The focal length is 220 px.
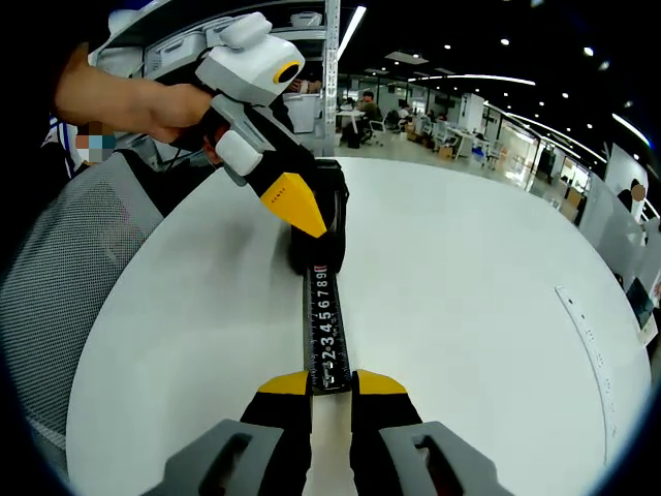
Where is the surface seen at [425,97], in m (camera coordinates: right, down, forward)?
(2.550, -4.620, 4.390)

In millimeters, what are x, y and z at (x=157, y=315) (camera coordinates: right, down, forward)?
(-165, 49, 151)

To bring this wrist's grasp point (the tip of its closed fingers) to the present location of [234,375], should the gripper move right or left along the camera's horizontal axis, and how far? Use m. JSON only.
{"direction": "left", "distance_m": 0.071}

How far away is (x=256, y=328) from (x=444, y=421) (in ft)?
0.499

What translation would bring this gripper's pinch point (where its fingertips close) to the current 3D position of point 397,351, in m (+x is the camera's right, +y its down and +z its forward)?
(0.042, 0.002, 0.019)

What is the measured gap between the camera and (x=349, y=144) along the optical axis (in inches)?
147.72

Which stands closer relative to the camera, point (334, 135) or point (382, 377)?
point (382, 377)

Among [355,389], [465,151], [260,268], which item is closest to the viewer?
[355,389]

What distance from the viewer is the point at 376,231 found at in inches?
10.05

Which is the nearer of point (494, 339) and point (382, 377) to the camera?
point (382, 377)

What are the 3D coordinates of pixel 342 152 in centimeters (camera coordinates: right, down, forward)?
(15.3, -190.4, 340.8)

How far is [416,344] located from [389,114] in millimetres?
6000

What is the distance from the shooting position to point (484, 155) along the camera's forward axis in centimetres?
351.8

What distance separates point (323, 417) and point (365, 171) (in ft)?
1.444

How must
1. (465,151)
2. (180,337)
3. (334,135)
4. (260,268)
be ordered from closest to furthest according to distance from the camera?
(180,337), (260,268), (334,135), (465,151)

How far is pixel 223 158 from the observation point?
12.5cm

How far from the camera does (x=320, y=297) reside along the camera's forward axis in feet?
0.503

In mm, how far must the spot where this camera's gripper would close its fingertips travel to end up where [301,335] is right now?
40

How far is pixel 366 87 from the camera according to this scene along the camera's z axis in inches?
171.06

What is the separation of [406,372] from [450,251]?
0.162m

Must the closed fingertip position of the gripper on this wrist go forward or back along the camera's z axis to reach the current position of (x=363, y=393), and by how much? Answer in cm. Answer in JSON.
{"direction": "back", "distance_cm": 4.4}

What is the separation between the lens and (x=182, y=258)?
211mm

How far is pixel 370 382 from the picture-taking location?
0.294 ft

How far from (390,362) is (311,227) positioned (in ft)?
0.355

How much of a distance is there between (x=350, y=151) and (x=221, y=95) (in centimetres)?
381.6

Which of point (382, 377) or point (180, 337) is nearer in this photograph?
point (382, 377)

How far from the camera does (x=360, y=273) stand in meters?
0.203
